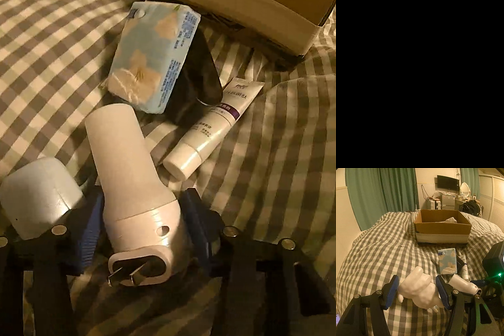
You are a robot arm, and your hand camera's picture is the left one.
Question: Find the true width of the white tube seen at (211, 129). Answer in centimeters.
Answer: 2.1

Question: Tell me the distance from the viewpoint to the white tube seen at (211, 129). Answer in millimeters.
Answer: 131

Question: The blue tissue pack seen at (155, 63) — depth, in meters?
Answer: 0.117

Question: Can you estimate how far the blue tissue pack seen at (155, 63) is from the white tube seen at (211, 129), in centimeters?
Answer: 5.6

